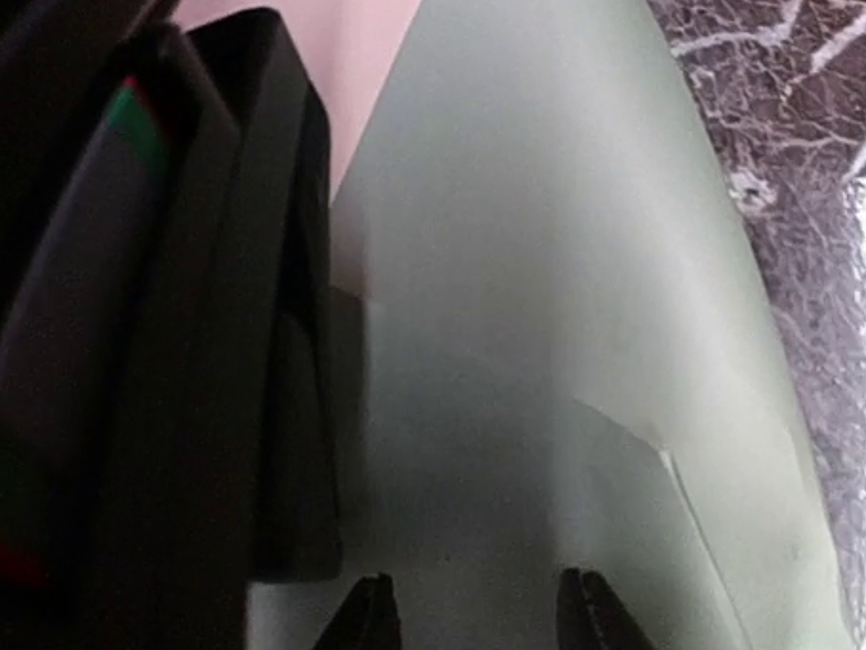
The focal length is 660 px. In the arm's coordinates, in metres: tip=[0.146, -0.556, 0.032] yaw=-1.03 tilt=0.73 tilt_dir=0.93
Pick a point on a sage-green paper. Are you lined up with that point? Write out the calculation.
Sage-green paper: at (533, 210)
Spot straight below the gripper: (505, 581)
Error right in the picture ≈ 0.007 m
Error up in the picture ≈ 0.067 m
Picture right, in the arm's axes = (cos(yaw), sin(yaw)) = (cos(-1.03), sin(-1.03)) = (0.515, -0.857)
Picture up, in the arm's axes = (-sin(yaw), cos(yaw)) = (0.857, 0.515)
Move = error right · picture right + error up · picture up = 0.007 · (0.515, -0.857) + 0.067 · (0.857, 0.515) = (0.061, 0.029) m
New position = tip + move = (0.146, -0.556) + (0.061, 0.029) = (0.207, -0.527) m
Length of the move = √(0.061² + 0.029²) = 0.068 m
Lined up (within 0.02 m)? 0.068 ≥ 0.02, so no
